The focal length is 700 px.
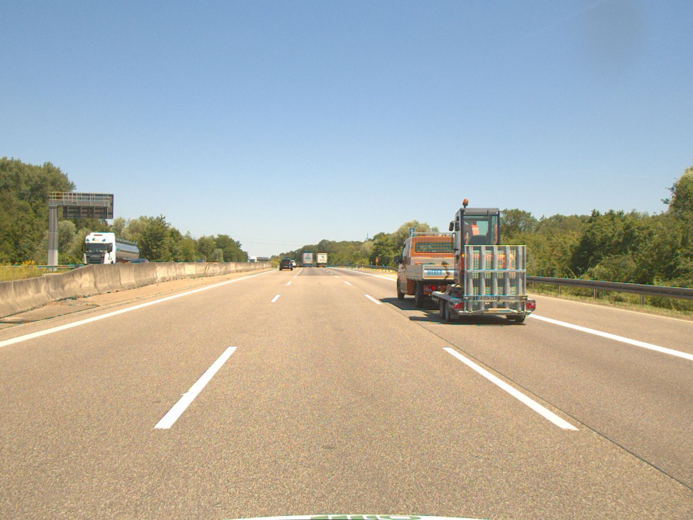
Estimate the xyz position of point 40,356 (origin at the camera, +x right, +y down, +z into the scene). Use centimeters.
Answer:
(-464, 139, 1050)

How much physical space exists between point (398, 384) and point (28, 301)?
14.4 meters

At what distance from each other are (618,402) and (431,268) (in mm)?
12439

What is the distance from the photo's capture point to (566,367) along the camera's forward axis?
1017 centimetres

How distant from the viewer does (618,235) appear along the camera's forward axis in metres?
36.7

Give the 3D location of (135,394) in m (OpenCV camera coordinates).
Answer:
(-2.34, 1.42, 7.71)

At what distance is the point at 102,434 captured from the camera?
234 inches

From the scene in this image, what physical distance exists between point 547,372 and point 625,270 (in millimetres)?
22429

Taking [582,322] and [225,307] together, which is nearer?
[582,322]

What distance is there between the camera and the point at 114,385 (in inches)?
323

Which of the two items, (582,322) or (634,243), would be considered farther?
(634,243)

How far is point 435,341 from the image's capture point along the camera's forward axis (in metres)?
13.1

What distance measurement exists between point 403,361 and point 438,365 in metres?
0.60

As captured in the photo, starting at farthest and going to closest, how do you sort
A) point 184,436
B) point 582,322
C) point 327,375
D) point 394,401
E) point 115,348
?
point 582,322
point 115,348
point 327,375
point 394,401
point 184,436

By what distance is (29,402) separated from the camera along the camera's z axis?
724cm

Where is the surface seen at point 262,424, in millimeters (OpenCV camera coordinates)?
(-772, 1433, 6402)

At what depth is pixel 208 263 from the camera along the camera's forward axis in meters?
59.7

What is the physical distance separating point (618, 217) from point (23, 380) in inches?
1333

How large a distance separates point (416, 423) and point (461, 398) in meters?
1.43

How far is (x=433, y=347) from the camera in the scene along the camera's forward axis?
1222cm

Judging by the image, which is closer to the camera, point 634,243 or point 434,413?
point 434,413

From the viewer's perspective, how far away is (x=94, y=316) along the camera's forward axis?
17.5m

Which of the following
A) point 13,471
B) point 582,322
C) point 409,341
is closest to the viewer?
point 13,471
